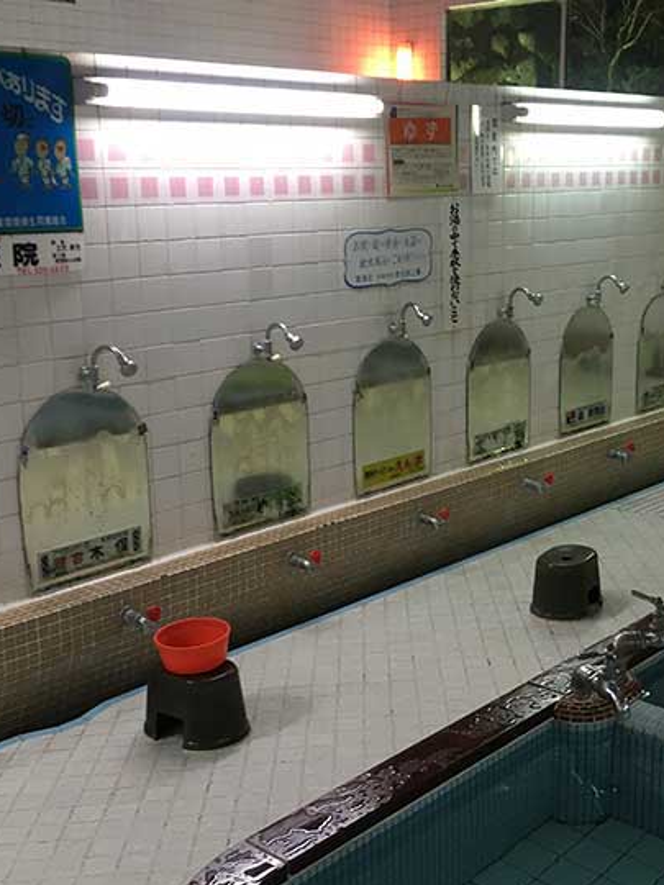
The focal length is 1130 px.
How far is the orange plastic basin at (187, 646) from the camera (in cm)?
423.4
